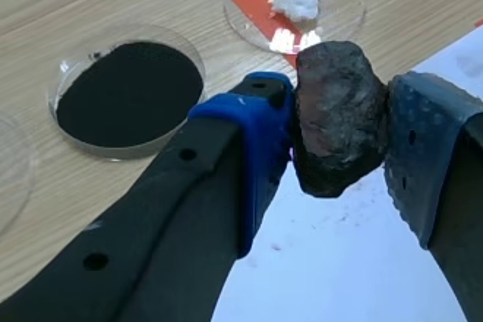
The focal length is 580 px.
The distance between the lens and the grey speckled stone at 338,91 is 13 centimeters.
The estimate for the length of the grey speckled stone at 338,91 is 4 centimeters.
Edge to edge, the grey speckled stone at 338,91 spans 2 centimeters.
